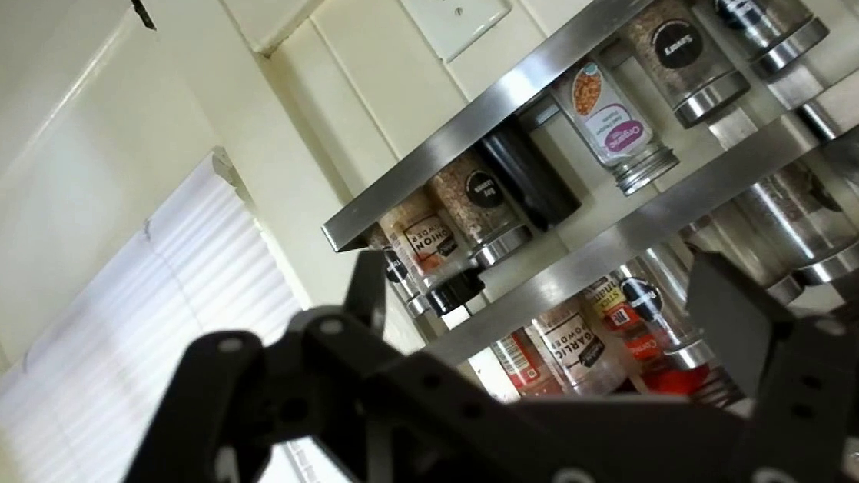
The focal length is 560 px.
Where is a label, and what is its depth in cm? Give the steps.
Position in the image: (678, 41)
Edges: (666, 21), (688, 65)
Span in pixels = sqrt((688 - 666)^2 + (65 - 21)^2) = 49 px
True span: about 3.0 cm
Distance from the camera = focal length * true span / span in pixels = 560 * 3.0 / 49 = 34.3 cm
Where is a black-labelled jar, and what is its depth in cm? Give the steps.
Position in the image: (695, 76)
Edges: (643, 10), (721, 112)
Span in pixels = sqrt((721 - 643)^2 + (112 - 10)^2) = 128 px
True span: about 8.0 cm
Distance from the camera = focal length * true span / span in pixels = 560 * 8.0 / 128 = 35.0 cm
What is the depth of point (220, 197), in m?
0.80
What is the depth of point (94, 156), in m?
0.99
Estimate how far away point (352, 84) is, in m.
0.55
